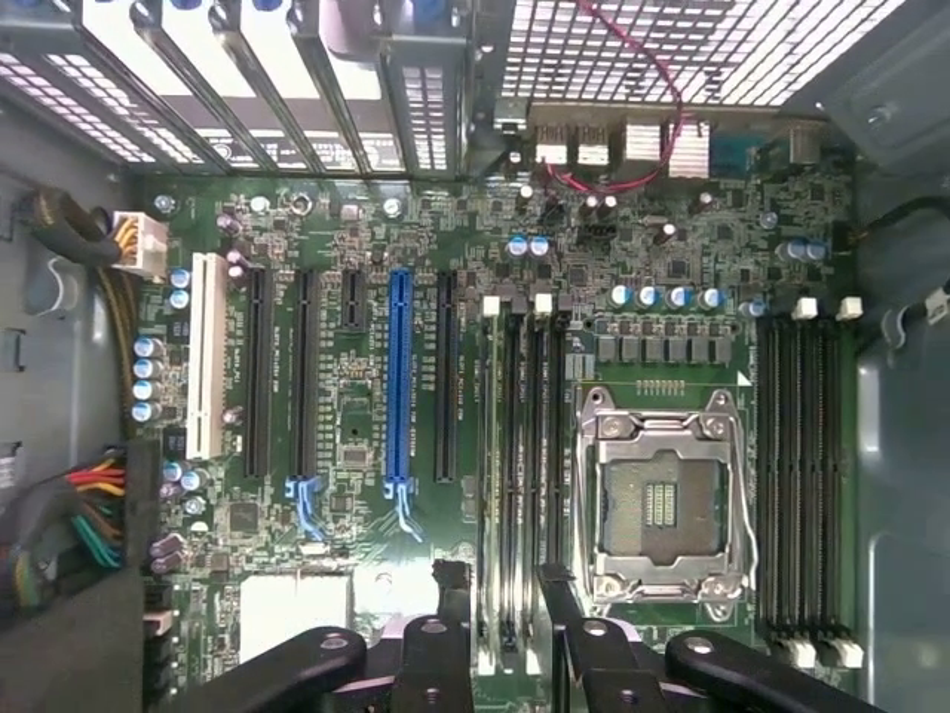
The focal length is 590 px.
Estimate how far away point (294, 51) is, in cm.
16.2
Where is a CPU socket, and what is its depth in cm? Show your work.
Location: (664, 534)
Edges: (662, 600), (667, 410)
Apparent size = √((667 - 662)² + (600 - 410)²) = 190 px
Real size ≈ 8.3 cm
Distance from the camera = focal length × real size / apparent size = 590 × 8.3 / 190 = 25.8 cm
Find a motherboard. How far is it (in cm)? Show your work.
Location: (502, 378)
Edges: (163, 447), (853, 431)
Apparent size = √((853 - 163)² + (447 - 431)²) = 690 px
Real size ≈ 30.7 cm
Distance from the camera = focal length × real size / apparent size = 590 × 30.7 / 690 = 26.3 cm
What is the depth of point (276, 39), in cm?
15.8
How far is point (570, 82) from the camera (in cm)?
21.5
